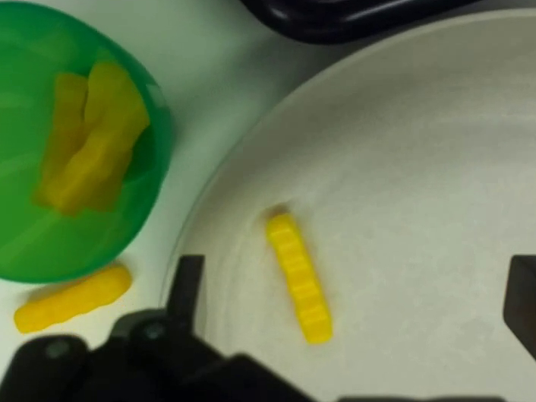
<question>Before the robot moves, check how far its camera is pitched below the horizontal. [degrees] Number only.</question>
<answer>78</answer>
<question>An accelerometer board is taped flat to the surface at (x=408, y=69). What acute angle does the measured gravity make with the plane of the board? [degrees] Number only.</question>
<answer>39</answer>
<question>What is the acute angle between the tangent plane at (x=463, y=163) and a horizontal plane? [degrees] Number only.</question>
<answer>2</answer>
